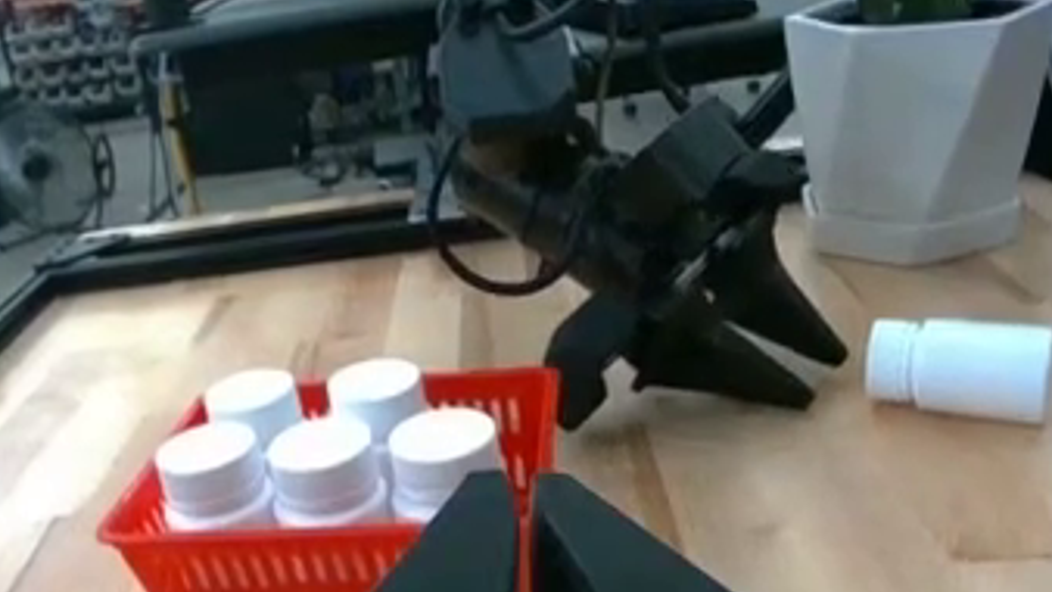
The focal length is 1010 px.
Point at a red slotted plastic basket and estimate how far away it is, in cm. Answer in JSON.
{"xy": [250, 590], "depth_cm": 33.5}
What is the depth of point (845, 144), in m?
0.561
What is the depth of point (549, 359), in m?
0.428
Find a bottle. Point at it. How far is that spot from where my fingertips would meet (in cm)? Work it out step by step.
Where the fingertips would meet: at (523, 516), depth ≈ 11.0 cm
Bottle: at (957, 366), depth ≈ 39.3 cm
Forward = object depth − fingertip depth = 39.3 − 11.0 = 28.3 cm
Right of the fingertips ≈ 19.7 cm
Down from the fingertips ≈ -0.9 cm
Straight-line distance = √(forward² + right² + down²) = √(28.3² + 19.7² + (-0.9)²) = 34.5 cm
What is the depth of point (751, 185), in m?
0.435
